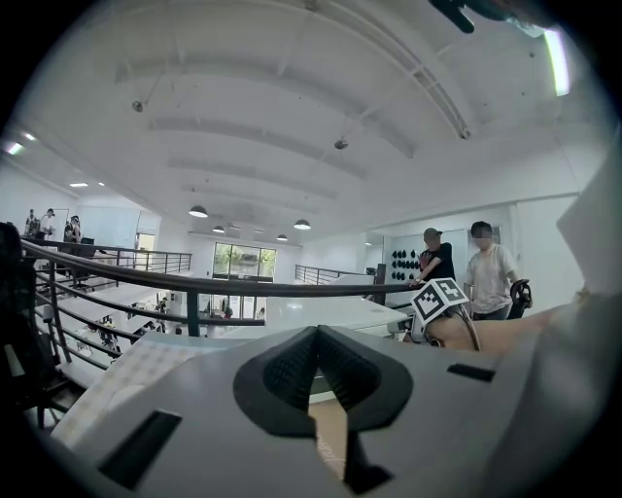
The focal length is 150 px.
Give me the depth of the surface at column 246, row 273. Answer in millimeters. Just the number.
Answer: 6154
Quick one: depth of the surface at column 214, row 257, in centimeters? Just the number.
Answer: 580.3
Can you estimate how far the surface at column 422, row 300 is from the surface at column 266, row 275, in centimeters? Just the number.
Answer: 661.6
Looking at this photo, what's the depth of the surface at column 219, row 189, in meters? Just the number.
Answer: 4.300
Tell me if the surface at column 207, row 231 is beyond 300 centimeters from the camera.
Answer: yes
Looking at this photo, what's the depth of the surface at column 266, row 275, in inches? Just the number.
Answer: 251.0
